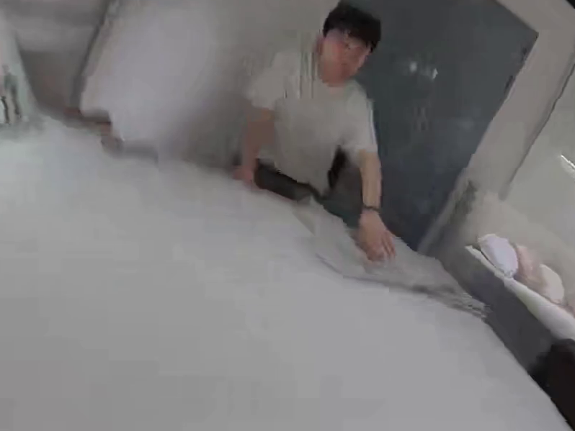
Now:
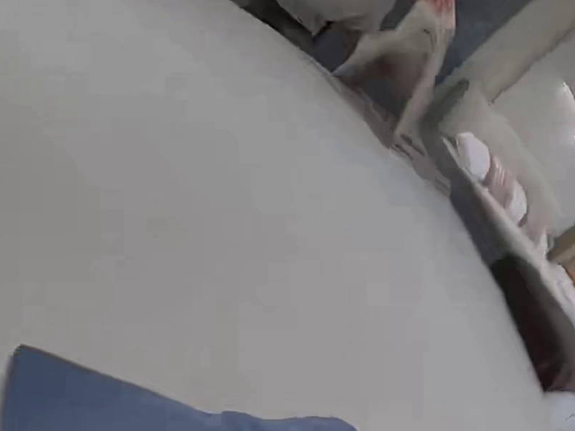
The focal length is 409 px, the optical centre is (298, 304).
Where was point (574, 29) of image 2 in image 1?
[555, 98]
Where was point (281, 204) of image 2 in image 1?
[328, 409]
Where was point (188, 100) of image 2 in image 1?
[232, 329]
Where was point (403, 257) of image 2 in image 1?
[446, 414]
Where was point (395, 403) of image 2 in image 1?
out of view
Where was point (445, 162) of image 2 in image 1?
[471, 270]
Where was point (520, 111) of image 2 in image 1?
[531, 197]
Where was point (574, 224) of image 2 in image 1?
out of view
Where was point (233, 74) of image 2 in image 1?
[263, 280]
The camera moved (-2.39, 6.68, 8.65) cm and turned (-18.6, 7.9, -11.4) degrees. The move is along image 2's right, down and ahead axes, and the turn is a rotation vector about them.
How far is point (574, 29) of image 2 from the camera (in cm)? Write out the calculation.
Match in image 1: (555, 98)
Lens distortion: too large to triangulate
Depth by eye ≈ 221.5 cm
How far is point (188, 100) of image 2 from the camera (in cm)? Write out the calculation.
Match in image 1: (232, 329)
Lens distortion: too large to triangulate
Depth by eye ≈ 40.7 cm
